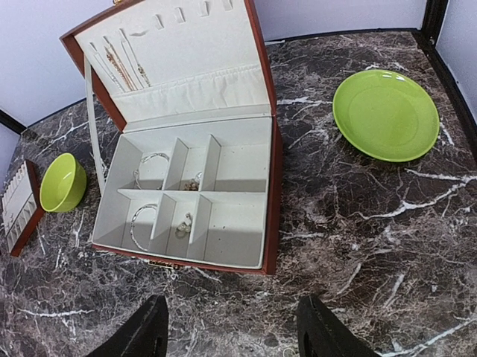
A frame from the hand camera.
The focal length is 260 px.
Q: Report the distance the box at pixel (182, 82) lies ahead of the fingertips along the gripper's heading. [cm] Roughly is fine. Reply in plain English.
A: 25 cm forward.
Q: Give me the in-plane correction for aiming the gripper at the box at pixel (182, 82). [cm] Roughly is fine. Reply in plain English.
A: It needs 6 cm to the left and 7 cm up.
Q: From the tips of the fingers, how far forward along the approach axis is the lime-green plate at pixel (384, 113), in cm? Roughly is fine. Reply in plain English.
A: Something like 24 cm.
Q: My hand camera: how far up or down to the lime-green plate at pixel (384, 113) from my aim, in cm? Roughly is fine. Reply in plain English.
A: 4 cm up in the tool frame.
